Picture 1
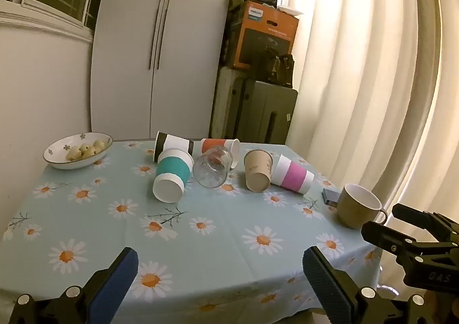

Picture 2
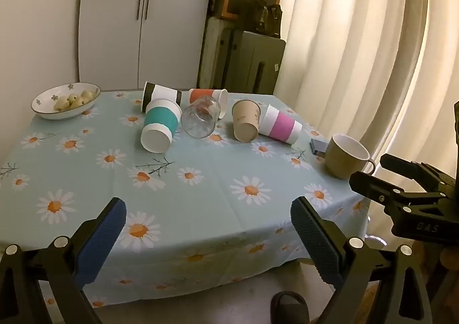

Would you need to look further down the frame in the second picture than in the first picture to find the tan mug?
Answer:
no
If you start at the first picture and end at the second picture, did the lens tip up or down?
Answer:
down
